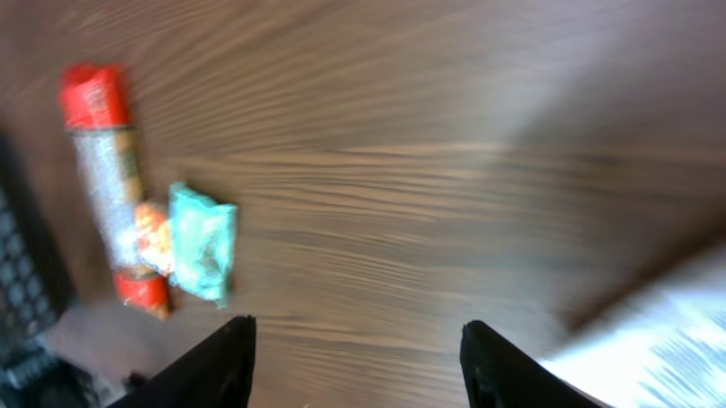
(1) From this vantage point, how far off is the point at (533, 292) in cm?
Solution: 24.0
(2) If you stretched a string from the point at (600, 112) straight to the point at (607, 305), how long would it be in cm?
Solution: 11.5
(3) Report the depth value at the point at (600, 112). Measure in cm.
Solution: 19.4
(4) Along the viewing direction, how far away is the point at (573, 31) in cm?
Solution: 18.9
(5) Range to the point at (262, 193) in cm?
Solution: 34.0
(6) What's the 3D distance the point at (548, 273) to the point at (533, 292) in cm?
Solution: 1.8
(7) Estimate depth: the point at (267, 168). Measure in cm.
Solution: 32.8
